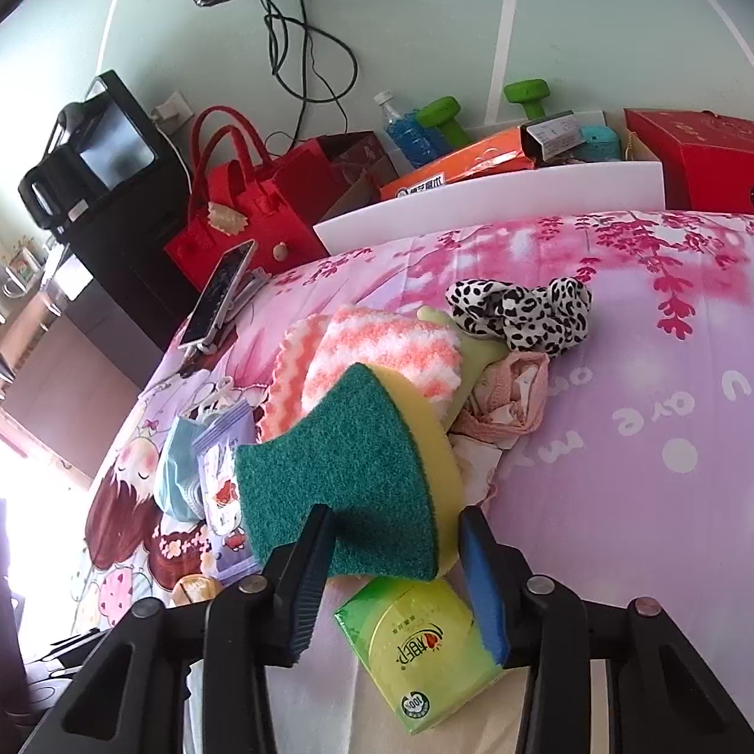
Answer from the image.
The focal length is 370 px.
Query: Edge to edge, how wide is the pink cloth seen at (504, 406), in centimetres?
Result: Close to 3 centimetres.
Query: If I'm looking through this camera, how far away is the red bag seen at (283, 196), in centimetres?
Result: The camera is 38 centimetres from the red bag seen at (283, 196).
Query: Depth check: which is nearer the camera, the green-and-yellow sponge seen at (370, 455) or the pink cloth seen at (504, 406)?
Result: The closer one is the green-and-yellow sponge.
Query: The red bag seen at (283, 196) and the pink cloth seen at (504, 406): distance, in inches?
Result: The distance is about 15 inches.
